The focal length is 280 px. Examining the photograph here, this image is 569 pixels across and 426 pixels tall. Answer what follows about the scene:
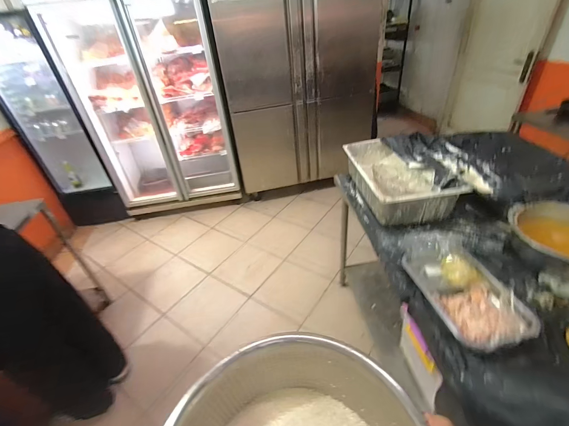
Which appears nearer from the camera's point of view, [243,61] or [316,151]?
[243,61]

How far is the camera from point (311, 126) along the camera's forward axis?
2.405m

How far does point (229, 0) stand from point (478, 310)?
213.1 cm

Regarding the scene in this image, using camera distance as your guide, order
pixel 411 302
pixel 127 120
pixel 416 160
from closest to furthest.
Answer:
pixel 411 302 → pixel 416 160 → pixel 127 120

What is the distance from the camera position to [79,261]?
75.15 inches

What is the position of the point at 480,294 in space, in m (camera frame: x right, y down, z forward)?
(0.545, 0.228, 0.787)

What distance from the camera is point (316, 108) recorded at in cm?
232.1

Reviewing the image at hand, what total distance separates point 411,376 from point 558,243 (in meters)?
0.780

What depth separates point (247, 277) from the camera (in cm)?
214.5

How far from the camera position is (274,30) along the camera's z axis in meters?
1.938

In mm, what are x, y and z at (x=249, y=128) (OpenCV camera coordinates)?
(-296, -712, 2380)

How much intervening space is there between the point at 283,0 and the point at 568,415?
2226 millimetres

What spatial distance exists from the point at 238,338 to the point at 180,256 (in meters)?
0.946

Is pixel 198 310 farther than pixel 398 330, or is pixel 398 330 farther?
pixel 198 310

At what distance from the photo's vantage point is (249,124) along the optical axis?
2359 millimetres

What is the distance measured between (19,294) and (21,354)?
26.0 cm

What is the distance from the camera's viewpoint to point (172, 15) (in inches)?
76.57

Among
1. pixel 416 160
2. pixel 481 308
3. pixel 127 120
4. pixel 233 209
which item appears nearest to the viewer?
pixel 481 308

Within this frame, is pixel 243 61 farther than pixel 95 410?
Yes

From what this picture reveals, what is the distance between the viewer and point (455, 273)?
806 mm

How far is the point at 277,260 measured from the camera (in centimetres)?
217.8

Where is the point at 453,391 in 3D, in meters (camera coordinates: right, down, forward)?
(0.367, 0.389, 0.613)

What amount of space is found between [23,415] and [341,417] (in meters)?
1.395
